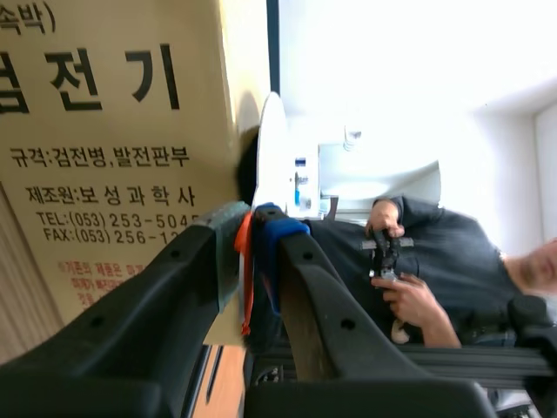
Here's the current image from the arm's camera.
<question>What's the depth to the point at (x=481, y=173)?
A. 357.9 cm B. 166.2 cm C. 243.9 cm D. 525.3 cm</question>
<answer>C</answer>
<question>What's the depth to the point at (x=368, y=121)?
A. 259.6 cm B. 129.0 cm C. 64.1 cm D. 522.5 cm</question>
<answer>A</answer>
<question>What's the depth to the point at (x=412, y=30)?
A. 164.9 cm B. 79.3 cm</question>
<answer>A</answer>
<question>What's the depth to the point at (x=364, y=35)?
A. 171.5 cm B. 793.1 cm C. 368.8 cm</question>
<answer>A</answer>
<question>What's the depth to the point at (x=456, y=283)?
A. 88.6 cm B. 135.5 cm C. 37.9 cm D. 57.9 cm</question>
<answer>A</answer>
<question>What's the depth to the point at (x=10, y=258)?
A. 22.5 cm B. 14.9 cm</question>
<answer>B</answer>
